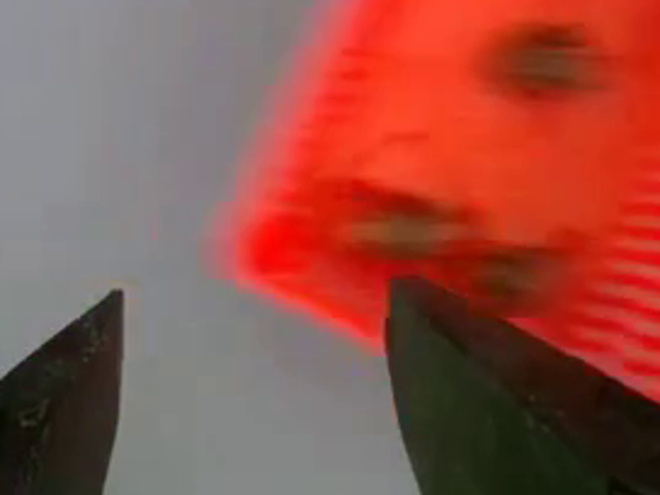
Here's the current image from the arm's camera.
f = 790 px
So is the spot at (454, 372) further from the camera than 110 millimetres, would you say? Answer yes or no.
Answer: No.
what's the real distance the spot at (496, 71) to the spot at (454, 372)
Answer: Approximately 181 millimetres.
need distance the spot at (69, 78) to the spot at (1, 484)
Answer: Approximately 217 millimetres.
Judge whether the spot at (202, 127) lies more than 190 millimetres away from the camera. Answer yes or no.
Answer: Yes.
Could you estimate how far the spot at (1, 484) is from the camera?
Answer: Approximately 58 millimetres.
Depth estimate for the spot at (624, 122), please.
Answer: Approximately 252 millimetres.
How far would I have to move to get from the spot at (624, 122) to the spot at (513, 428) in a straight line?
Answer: Approximately 196 millimetres.
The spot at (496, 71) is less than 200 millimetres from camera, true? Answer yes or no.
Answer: No.
